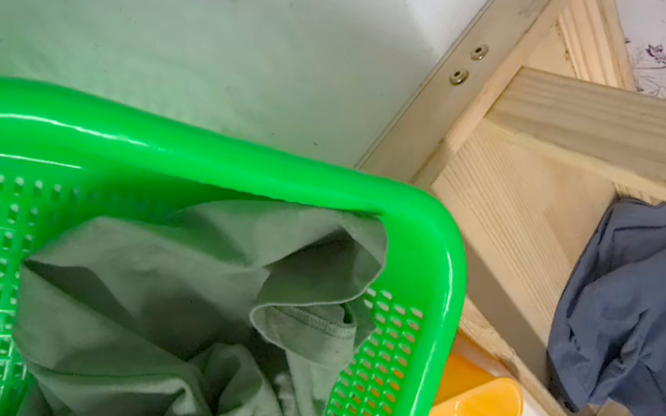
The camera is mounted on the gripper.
the spot at (407, 302) → the spot at (665, 265) length (centimetres) = 34.9
spatial distance the spot at (436, 281) to the spot at (207, 319) (centimetres) = 12.5
real distance the spot at (280, 381) to the spot at (426, 136) (centimetres) = 16.2
the spot at (665, 265) compared to the spot at (407, 302), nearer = spot at (407, 302)
the spot at (436, 281) observed depth (centimetres) = 29.1
the spot at (207, 319) depth estimate (centimetres) = 30.9
the spot at (300, 84) camera range (centimetres) = 32.0
